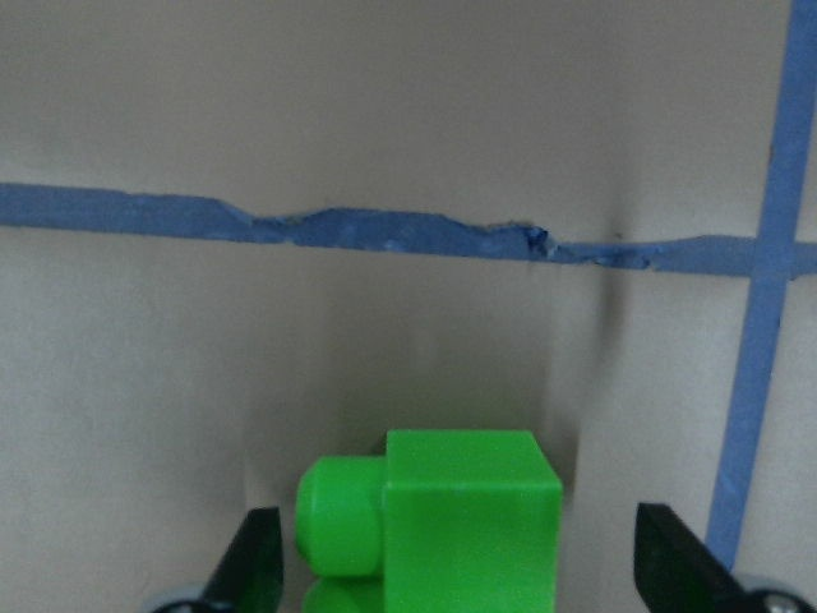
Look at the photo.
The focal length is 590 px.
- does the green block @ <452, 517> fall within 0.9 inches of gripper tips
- no
